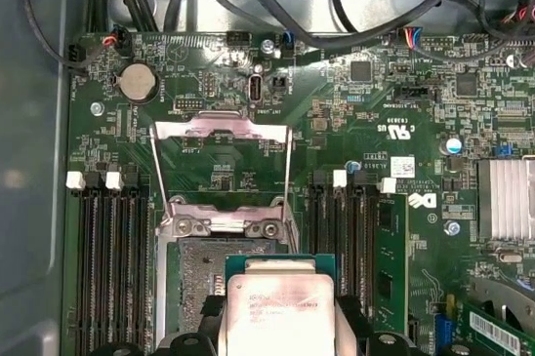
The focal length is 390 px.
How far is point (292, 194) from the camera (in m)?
0.210
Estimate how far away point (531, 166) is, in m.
0.201
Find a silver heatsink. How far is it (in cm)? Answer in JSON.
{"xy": [525, 194], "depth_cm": 19.8}
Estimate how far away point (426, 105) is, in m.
0.211
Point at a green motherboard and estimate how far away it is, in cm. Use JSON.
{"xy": [384, 192], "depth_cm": 19.0}
